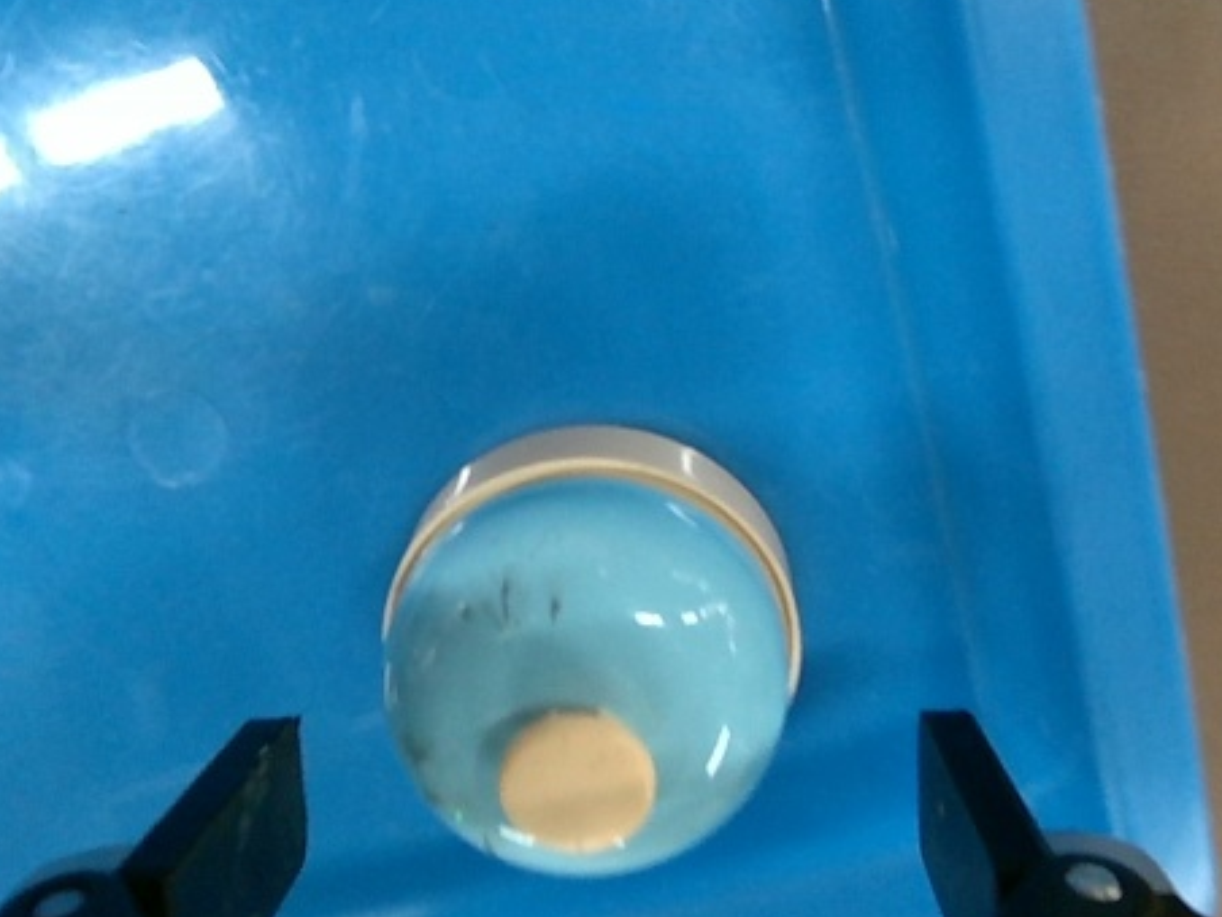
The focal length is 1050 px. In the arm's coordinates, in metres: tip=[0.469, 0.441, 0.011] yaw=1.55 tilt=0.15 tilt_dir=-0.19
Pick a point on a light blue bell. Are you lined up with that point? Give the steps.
Light blue bell: at (593, 647)
Going straight down, the gripper lands at: (610, 734)
Error right in the image ≈ -0.001 m
Error up in the image ≈ 0.026 m
Image right, in the arm's axes = (cos(yaw), sin(yaw)) = (cos(1.55), sin(1.55)) = (0.021, 1.000)
Image up, in the arm's axes = (-sin(yaw), cos(yaw)) = (-1.000, 0.021)
Move = error right * image right + error up * image up = -0.001 * (0.021, 1.000) + 0.026 * (-1.000, 0.021) = (-0.026, 0.000) m
New position = tip + move = (0.469, 0.441) + (-0.026, 0.000) = (0.443, 0.441) m
Length of the move = sqrt((-0.026)^2 + 0.000^2) = 0.026 m
Lined up (within 0.02 m)? 0.026 >= 0.02, so no
